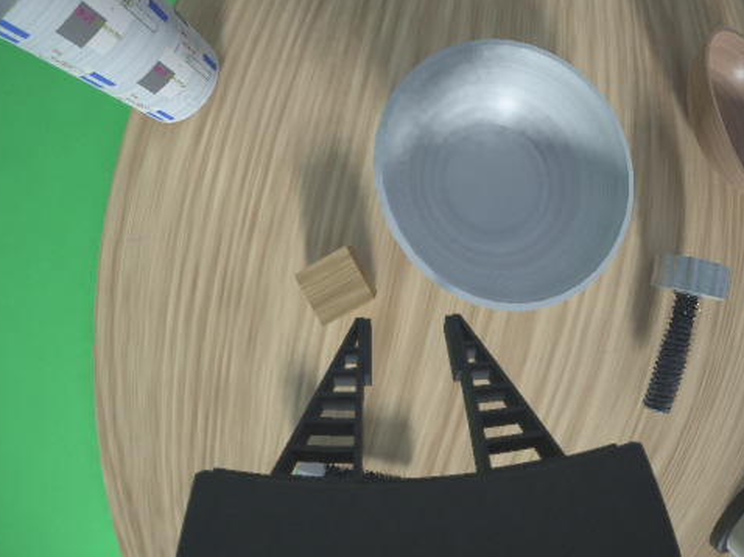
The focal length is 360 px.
How far forward, along the gripper's axis, is the bowl @ (503,175) from the tips of the jaws? 7.2 cm
What advance is still needed to bring the fingertips level with point (215,327)? 3.7 cm
Tell me the sideways offset of the bolt @ (682,319) relative to the end effector. 15.0 cm right
I need to line up with point (215,327). How far sideways? 9.8 cm left
Relative to my gripper, is the bowl @ (503,175) on the left or the right? Right
Report fingertip-to-block @ (336,285) range. 4.0 cm
